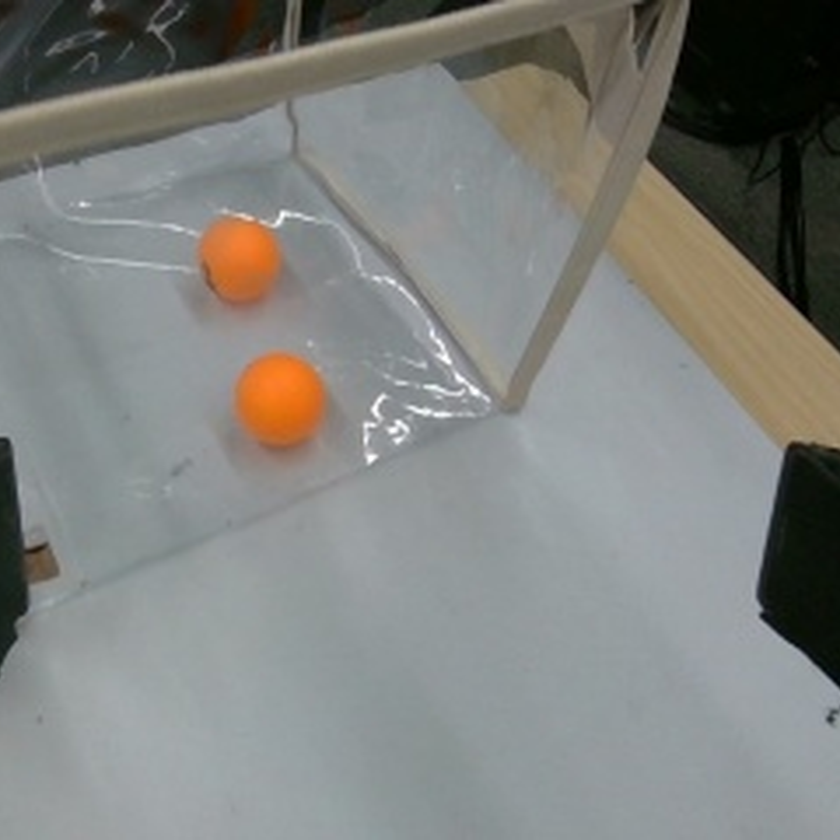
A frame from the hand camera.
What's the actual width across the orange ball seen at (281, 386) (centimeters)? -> 4.0 cm
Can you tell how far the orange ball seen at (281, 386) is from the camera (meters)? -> 0.325 m
